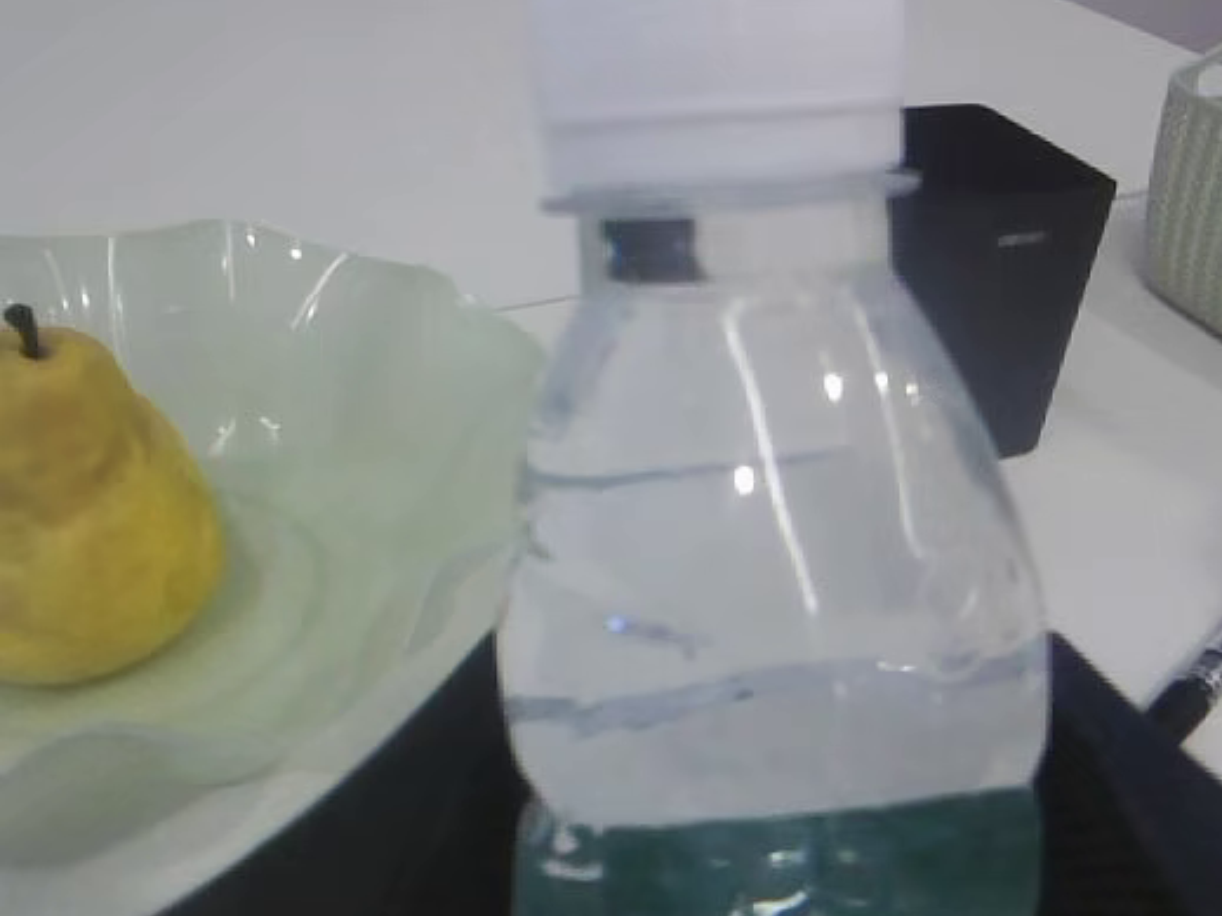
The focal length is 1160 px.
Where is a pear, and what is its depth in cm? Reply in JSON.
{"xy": [111, 545], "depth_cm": 25.4}
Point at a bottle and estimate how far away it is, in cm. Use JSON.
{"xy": [771, 646], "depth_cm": 9.3}
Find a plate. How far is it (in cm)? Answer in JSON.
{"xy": [347, 399], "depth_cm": 35.1}
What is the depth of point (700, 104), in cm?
9.1
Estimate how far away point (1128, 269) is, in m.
0.549
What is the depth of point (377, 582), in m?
0.313
